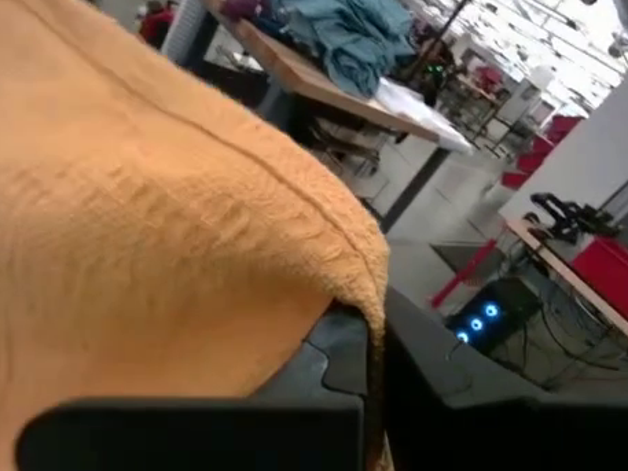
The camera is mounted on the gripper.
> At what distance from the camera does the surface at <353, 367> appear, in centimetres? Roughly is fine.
About 7 centimetres from the camera.
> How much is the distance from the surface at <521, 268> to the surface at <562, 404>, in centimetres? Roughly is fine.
Best guess: 343 centimetres.
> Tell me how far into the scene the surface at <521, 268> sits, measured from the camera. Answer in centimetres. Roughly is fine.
314 centimetres or so.
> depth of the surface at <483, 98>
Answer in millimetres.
The surface at <483, 98> sits about 5342 millimetres away.
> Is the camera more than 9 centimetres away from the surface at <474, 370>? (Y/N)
N.
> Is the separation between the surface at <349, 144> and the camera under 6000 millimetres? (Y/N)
Y.
